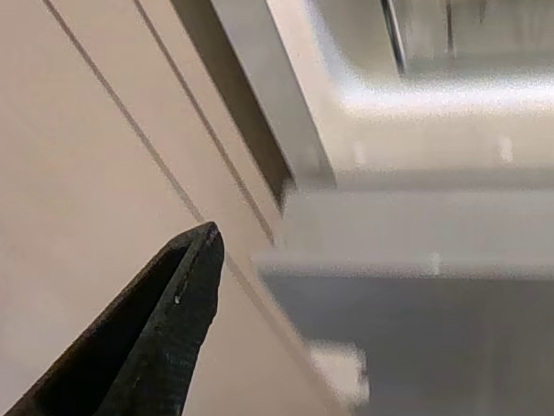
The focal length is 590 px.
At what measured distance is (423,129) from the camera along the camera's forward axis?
309 millimetres

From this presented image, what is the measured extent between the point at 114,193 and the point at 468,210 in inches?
11.59

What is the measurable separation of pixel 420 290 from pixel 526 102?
0.363 feet

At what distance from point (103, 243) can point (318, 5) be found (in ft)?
1.123

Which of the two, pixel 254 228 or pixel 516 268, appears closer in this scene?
pixel 516 268

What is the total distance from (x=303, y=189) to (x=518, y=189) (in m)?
0.122

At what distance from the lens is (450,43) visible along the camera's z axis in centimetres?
29.2

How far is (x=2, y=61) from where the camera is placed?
1.349ft

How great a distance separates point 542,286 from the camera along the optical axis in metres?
0.274

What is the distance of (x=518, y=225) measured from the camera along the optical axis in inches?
11.09

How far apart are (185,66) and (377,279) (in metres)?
0.171

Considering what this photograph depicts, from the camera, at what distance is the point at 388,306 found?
32.4cm

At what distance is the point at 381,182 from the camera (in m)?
0.329

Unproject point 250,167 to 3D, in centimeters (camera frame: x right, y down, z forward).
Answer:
(-1.6, -2.8, 42.6)

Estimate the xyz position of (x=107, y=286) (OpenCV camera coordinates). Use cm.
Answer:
(-16.2, 7.9, 62.3)

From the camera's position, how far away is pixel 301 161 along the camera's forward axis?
1.146 feet

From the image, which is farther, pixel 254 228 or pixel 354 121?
pixel 254 228

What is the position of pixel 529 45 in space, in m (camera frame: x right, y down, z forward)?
(0.123, -0.080, 0.277)

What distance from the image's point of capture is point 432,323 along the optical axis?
0.329 metres

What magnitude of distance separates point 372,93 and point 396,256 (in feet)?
0.282

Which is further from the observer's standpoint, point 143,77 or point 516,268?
point 143,77
